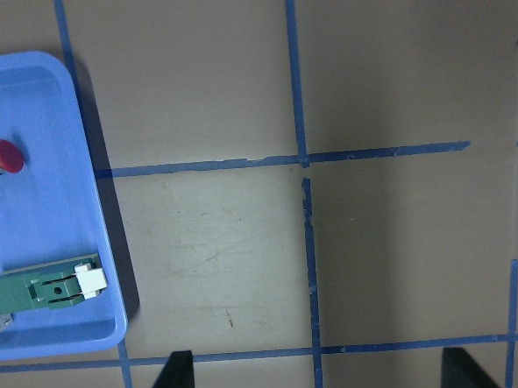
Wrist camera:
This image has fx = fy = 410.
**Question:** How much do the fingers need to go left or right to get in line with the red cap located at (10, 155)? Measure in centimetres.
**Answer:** left 30.7

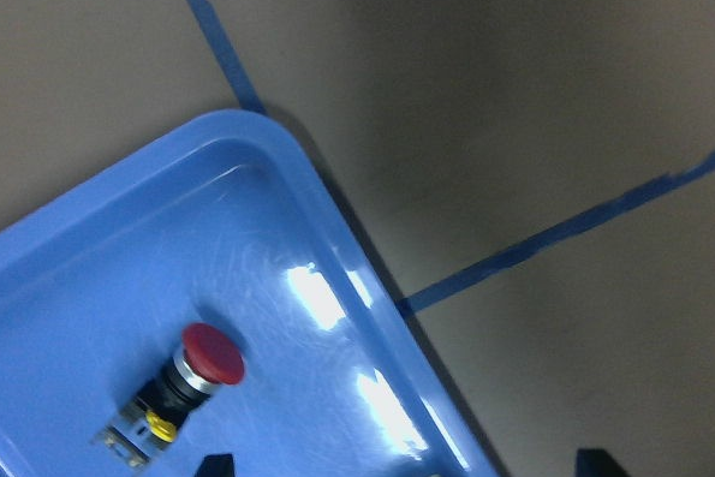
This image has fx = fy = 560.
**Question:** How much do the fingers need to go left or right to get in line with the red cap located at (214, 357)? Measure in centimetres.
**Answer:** left 8.4

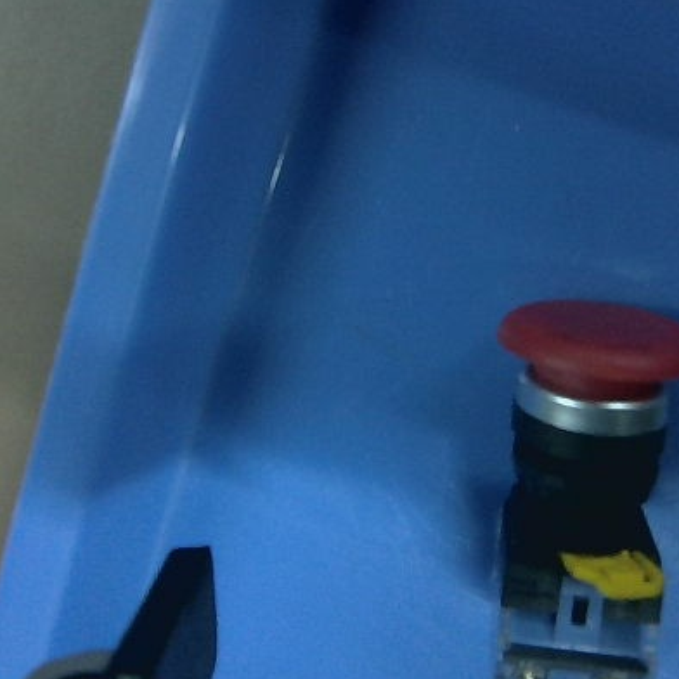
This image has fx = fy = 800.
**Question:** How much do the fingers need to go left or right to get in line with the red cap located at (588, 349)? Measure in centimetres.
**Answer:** right 2.3

